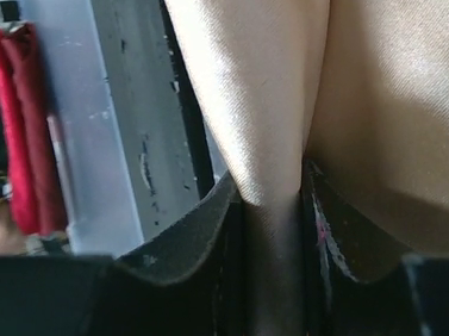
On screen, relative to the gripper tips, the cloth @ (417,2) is higher.
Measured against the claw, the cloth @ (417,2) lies right.
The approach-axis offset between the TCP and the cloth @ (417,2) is 5 mm.
